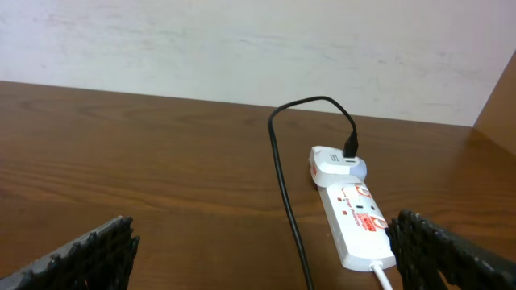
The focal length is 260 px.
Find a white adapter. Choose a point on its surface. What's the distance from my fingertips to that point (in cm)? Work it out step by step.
Where the fingertips would meet: pixel (255, 239), depth ≈ 9.5 cm
White adapter: pixel (357, 221), depth ≈ 30.1 cm
Forward = object depth - fingertip depth = 30.1 - 9.5 = 20.6 cm
Right of the fingertips ≈ 11.8 cm
Down from the fingertips ≈ 5.6 cm
Distance = sqrt(forward^2 + right^2 + down^2) = sqrt(20.6^2 + 11.8^2 + 5.6^2) = 24.4 cm
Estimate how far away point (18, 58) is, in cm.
56.0
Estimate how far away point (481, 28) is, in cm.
54.0
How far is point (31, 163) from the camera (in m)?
0.37
